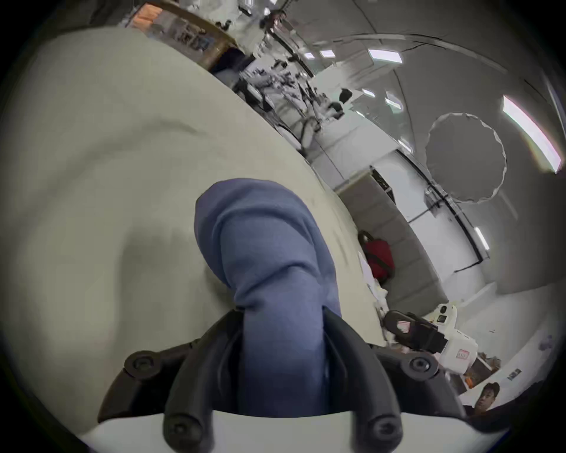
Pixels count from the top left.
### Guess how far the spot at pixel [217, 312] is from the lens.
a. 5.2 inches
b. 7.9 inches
a

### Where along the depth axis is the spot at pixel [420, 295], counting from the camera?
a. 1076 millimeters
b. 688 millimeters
b

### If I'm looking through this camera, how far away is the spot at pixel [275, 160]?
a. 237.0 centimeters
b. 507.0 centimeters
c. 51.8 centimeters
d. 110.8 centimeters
c

